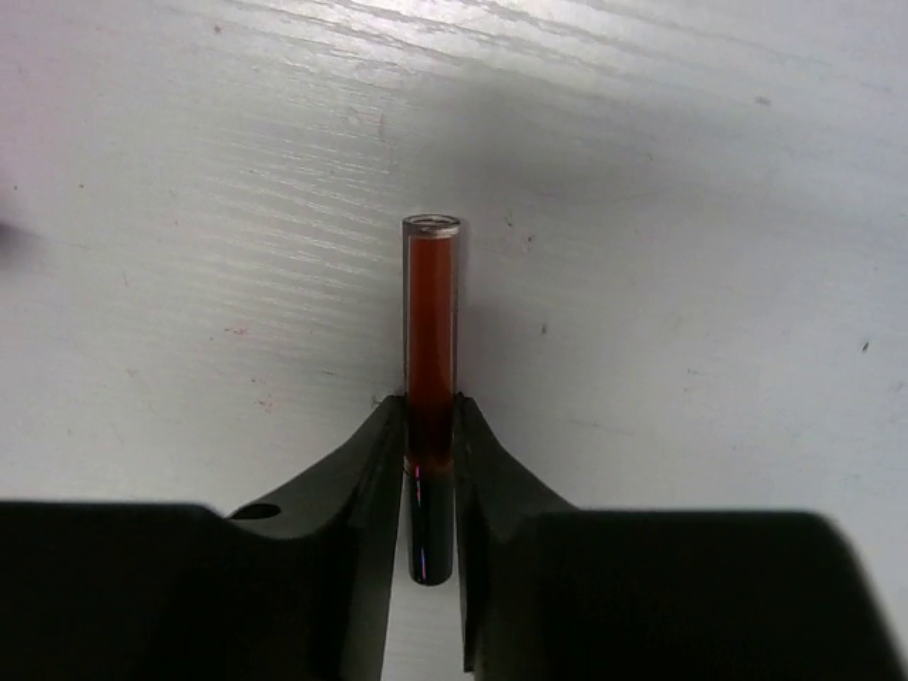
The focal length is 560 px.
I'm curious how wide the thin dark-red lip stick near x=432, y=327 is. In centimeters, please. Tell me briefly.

Roughly 1.1cm.

